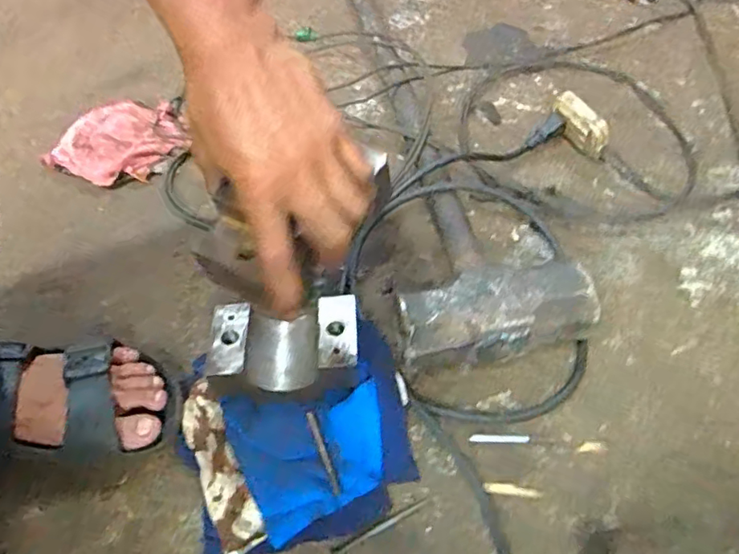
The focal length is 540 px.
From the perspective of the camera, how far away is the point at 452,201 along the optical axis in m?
0.566

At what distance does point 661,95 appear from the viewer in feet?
2.377

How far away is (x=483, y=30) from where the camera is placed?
83.2 cm

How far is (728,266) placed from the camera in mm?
567

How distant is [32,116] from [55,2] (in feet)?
1.094

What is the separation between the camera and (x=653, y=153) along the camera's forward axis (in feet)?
2.175

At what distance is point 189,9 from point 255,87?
4.8 centimetres

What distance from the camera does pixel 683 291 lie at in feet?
1.786

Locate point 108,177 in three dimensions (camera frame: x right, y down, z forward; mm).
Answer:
(-320, -121, 655)

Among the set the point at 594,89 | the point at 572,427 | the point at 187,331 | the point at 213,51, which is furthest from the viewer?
the point at 594,89

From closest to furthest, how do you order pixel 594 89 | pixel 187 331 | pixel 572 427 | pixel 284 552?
pixel 284 552 → pixel 572 427 → pixel 187 331 → pixel 594 89

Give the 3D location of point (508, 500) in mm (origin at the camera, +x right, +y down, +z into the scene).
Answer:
(112, 180, 432)

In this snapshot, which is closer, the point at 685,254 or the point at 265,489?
the point at 265,489

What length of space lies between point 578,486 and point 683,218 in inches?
13.23

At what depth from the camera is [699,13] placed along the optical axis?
84.2cm

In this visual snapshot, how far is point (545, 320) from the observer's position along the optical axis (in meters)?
0.462

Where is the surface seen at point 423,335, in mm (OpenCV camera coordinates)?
(47, 50, 461)

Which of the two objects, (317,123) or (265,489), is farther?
(265,489)

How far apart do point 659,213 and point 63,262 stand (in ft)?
2.211

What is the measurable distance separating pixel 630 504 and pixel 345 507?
0.226 meters

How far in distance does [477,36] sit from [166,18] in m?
0.642

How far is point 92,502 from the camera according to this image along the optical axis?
17.50 inches

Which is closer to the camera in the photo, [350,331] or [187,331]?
[350,331]
